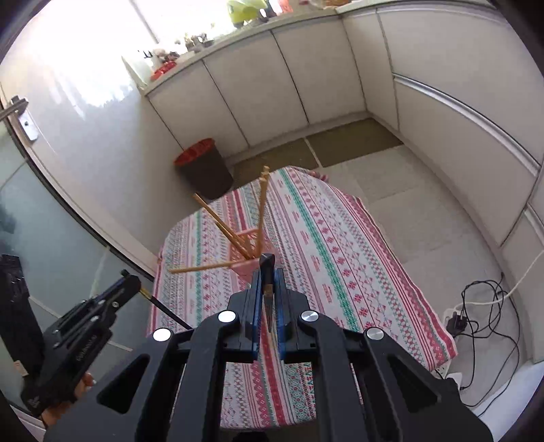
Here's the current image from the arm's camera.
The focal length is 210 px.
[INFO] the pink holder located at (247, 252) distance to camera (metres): 0.403
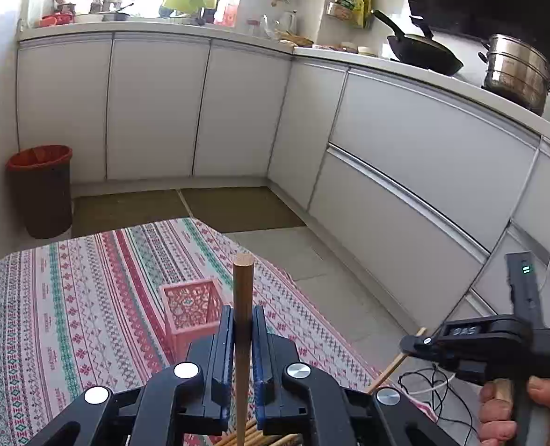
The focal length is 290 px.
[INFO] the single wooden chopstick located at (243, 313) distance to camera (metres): 0.105
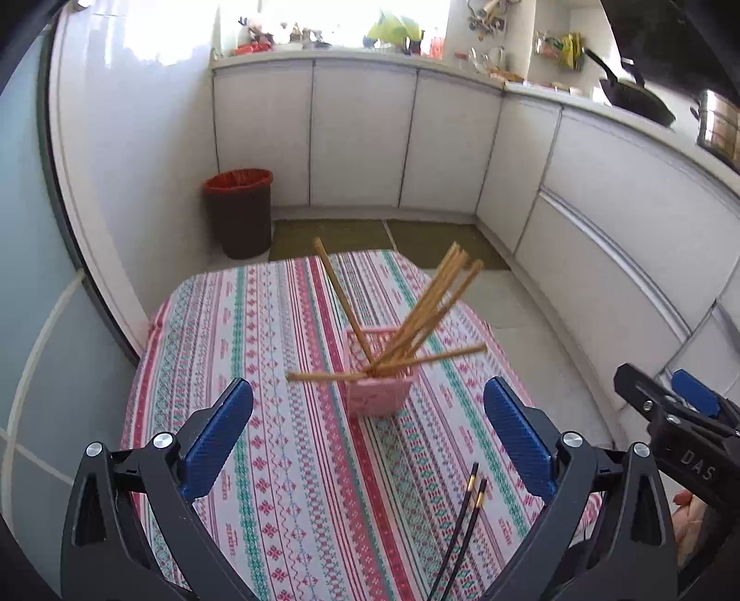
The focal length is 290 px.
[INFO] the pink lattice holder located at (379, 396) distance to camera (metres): 0.311
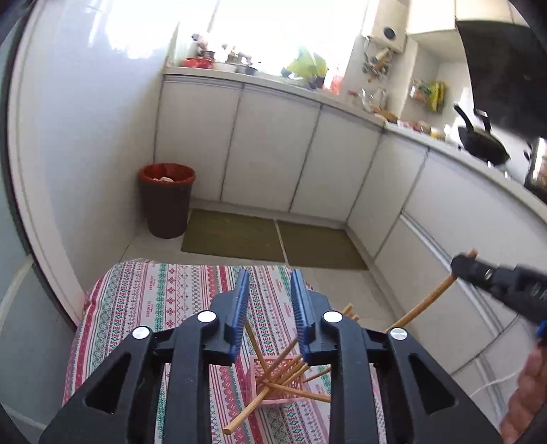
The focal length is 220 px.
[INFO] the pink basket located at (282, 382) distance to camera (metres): 0.265
